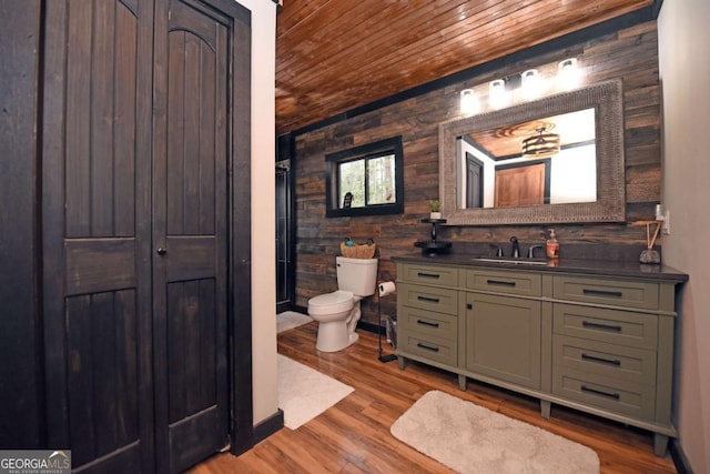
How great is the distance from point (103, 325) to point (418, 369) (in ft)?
6.73

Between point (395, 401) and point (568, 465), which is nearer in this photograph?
point (568, 465)

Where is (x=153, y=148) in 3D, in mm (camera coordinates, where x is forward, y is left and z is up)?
(1220, 871, 384)

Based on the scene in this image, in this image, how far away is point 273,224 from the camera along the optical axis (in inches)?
63.3

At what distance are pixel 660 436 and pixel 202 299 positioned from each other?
235cm

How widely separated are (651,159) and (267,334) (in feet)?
8.38

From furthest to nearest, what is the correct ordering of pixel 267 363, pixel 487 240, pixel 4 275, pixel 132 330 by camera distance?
1. pixel 487 240
2. pixel 267 363
3. pixel 132 330
4. pixel 4 275

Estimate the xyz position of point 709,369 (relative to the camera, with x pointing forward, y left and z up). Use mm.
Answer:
(1084, -1362, -507)

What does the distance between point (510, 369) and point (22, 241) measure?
2.38 metres

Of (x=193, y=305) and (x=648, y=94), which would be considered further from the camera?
(x=648, y=94)

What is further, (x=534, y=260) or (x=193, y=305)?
(x=534, y=260)

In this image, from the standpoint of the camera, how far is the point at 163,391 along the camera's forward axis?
1.25m

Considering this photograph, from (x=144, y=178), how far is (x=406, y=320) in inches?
75.5

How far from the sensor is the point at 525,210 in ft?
7.02

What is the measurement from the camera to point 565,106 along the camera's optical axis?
6.48 feet

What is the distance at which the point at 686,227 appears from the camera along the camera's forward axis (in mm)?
1332

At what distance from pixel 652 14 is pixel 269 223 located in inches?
104

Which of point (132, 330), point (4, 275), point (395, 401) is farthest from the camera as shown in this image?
point (395, 401)

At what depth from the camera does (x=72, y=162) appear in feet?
3.42

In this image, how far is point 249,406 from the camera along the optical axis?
1.48m

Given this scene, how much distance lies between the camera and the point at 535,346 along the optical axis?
1688 mm

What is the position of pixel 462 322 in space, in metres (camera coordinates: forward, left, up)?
(1.97, -0.75, -0.60)

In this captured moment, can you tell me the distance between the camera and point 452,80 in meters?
2.53
